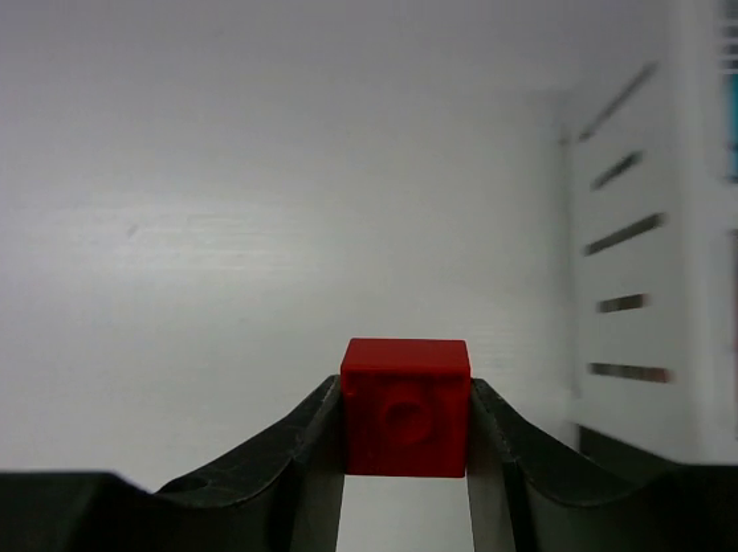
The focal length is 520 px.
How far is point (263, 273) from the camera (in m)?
0.304
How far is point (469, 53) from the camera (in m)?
0.317
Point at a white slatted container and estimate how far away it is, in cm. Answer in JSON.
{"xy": [648, 265], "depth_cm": 21.4}
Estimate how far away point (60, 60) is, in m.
0.306
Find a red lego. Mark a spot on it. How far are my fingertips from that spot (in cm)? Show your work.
Where the fingertips would meet: at (404, 388), depth ≈ 14.9 cm
Red lego: at (404, 422), depth ≈ 13.0 cm
Ahead = object depth - fingertip depth = 13.0 - 14.9 = -1.9 cm
Right of the fingertips ≈ 0.0 cm
Down from the fingertips ≈ 0.6 cm
Total distance = sqrt(ahead^2 + right^2 + down^2) = sqrt((-1.9)^2 + 0.0^2 + 0.6^2) = 2.0 cm
